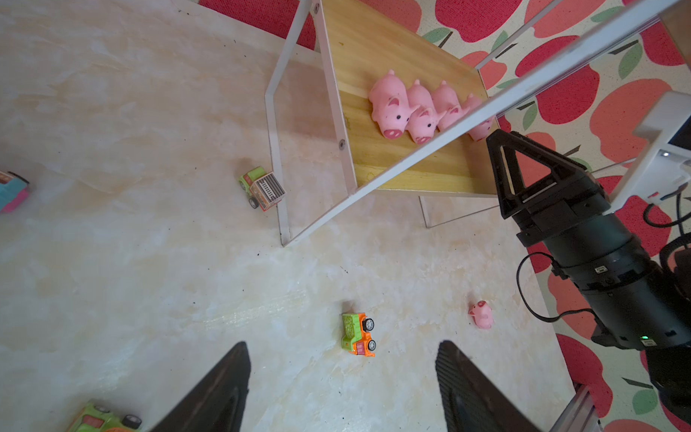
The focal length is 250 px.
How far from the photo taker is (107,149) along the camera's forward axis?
0.237 metres

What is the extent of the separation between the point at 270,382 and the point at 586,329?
785mm

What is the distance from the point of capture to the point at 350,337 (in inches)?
12.07

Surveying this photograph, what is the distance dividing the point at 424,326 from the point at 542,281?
0.524 meters

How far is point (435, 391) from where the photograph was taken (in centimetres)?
37.8

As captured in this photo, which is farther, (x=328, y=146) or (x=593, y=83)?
(x=593, y=83)

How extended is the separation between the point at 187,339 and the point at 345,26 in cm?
30.6

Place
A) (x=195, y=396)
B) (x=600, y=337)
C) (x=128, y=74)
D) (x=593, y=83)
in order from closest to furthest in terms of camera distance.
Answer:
(x=195, y=396)
(x=600, y=337)
(x=128, y=74)
(x=593, y=83)

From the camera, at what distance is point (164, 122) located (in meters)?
0.271

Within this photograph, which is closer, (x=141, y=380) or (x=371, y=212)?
(x=141, y=380)

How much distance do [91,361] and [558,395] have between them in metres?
0.797

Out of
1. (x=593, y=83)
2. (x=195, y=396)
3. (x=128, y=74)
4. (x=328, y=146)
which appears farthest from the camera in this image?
(x=593, y=83)

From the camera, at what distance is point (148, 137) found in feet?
0.847

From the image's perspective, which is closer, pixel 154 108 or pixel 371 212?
pixel 154 108

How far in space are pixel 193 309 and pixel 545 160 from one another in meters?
0.346

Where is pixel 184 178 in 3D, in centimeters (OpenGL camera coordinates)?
(-17.2, 3.8, -26.8)

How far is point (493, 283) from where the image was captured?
544 mm

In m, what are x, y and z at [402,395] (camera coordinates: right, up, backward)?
(0.076, -0.225, -0.344)

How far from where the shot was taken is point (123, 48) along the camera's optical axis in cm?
26.8

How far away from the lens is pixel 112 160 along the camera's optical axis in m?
0.237

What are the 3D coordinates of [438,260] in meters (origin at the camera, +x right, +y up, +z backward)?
(0.170, -0.075, -0.463)

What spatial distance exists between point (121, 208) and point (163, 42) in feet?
0.644

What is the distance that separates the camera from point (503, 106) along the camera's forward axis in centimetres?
10.7
